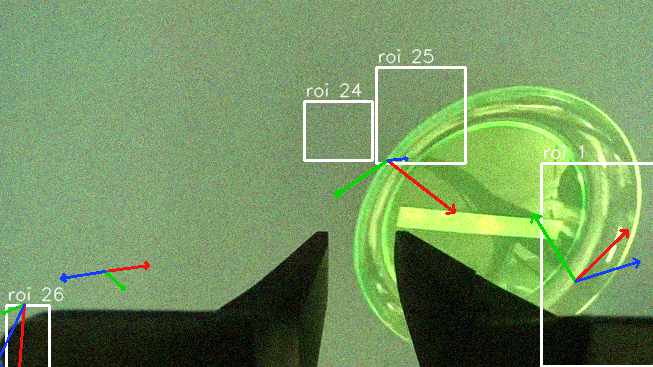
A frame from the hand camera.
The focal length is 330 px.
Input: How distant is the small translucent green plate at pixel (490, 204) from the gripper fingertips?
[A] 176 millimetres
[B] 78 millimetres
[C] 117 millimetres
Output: [C] 117 millimetres
